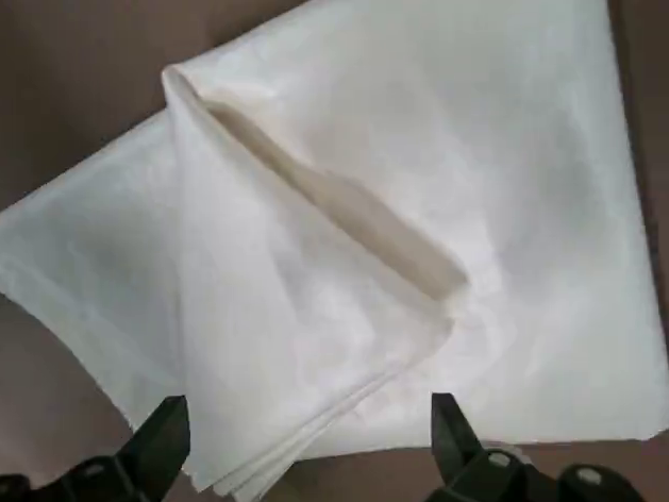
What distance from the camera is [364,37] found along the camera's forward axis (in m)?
0.169

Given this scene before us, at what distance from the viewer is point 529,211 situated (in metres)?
0.188

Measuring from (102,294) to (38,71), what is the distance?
0.444 ft

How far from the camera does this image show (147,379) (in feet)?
0.990

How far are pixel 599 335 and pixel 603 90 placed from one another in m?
0.119

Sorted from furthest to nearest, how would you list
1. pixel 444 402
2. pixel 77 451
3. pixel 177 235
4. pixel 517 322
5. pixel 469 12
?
pixel 77 451
pixel 177 235
pixel 517 322
pixel 469 12
pixel 444 402

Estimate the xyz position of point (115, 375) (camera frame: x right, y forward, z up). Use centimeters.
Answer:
(-16.6, 31.0, -9.5)

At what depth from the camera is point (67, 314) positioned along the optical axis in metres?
0.285

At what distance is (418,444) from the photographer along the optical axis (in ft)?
0.862

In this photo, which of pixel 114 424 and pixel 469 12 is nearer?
pixel 469 12

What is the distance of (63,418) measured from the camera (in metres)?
0.361

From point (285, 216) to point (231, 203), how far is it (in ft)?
0.094

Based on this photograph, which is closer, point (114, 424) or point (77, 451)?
point (114, 424)

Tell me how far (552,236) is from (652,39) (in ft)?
0.275

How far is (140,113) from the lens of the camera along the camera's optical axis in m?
0.218

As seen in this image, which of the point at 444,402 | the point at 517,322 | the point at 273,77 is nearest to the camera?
the point at 444,402

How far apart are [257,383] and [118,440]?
0.619 ft

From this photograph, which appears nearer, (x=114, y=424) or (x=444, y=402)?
(x=444, y=402)

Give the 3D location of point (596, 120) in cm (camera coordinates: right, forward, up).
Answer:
(10.8, 16.8, 5.4)

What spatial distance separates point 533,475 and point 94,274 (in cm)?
26.7

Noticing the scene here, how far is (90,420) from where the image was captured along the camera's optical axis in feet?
1.152

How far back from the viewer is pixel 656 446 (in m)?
0.227

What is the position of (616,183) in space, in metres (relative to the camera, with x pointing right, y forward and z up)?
(0.122, 0.176, 0.029)
